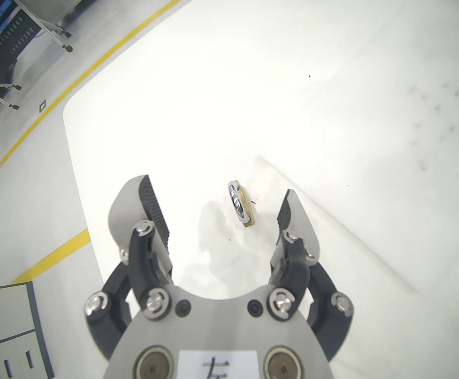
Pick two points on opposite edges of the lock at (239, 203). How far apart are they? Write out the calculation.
Actual size ≈ 2.0 cm
Opposite edges: (233, 206), (251, 200)
Apparent size = √((251 − 233)² + (206 − 200)²) = 19 px
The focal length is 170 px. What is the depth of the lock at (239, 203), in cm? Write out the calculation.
Depth = focal length × actual size / apparent size = 170 × 2.0 / 19 = 17.9 cm
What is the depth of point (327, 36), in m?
0.190
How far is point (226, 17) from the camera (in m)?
0.234
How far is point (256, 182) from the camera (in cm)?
18.8
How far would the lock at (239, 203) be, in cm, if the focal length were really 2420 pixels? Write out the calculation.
Depth = focal length × actual size / apparent size = 2420 × 2.0 / 19 = 254.7 cm
